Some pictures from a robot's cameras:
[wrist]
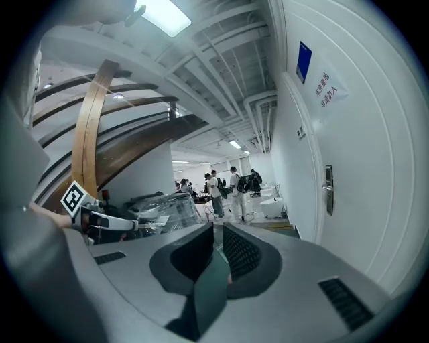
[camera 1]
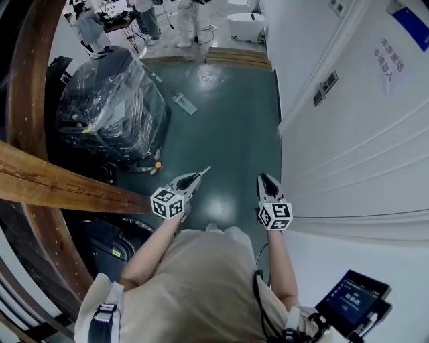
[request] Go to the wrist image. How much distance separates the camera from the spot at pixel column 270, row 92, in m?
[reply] 1.12 m.
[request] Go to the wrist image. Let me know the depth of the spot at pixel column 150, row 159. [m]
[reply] 2.09 m.
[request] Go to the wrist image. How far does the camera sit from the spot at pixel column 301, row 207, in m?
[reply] 1.16 m.
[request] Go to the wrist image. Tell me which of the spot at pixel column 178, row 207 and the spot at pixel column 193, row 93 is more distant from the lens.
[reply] The spot at pixel column 193, row 93.
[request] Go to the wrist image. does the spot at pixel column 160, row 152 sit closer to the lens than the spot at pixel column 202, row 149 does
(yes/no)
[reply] Yes.
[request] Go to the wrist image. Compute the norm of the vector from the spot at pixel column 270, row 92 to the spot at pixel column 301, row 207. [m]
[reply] 1.72 m.
